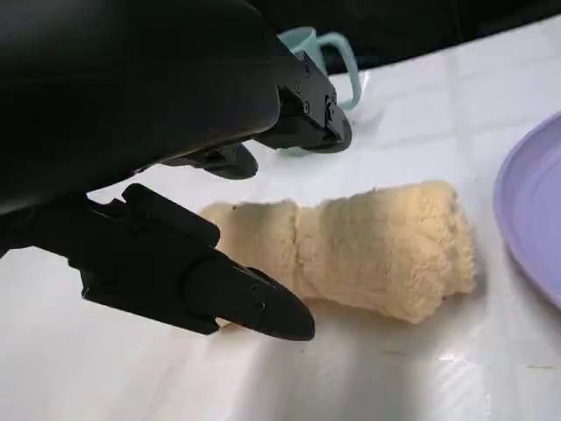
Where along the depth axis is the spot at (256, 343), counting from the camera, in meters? 0.212 m
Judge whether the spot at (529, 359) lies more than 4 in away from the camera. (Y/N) Y
